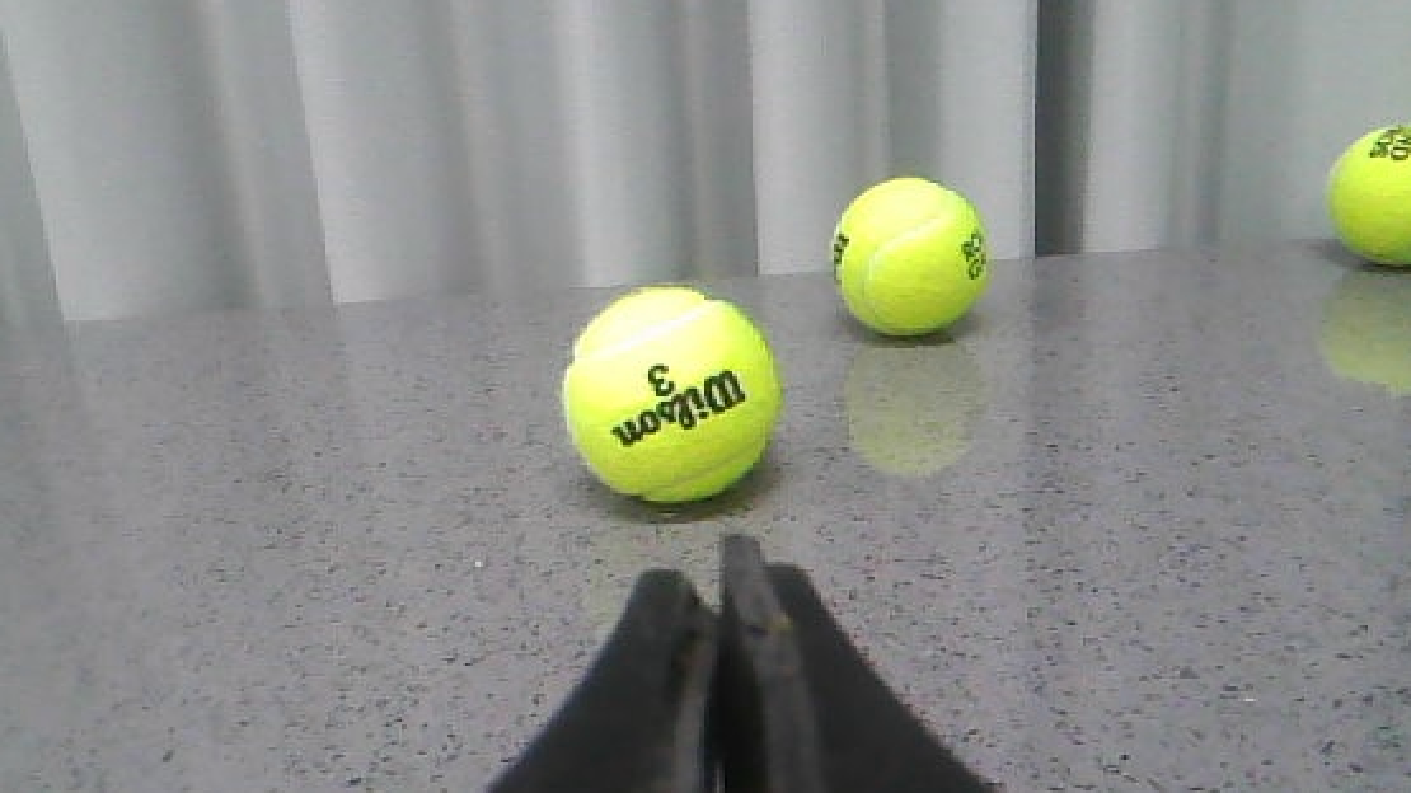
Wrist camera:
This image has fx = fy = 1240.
| the tennis ball at (674, 395) physical width (cm) | 6 |
| depth reading for the tennis ball at (674, 395) (cm) | 36 |
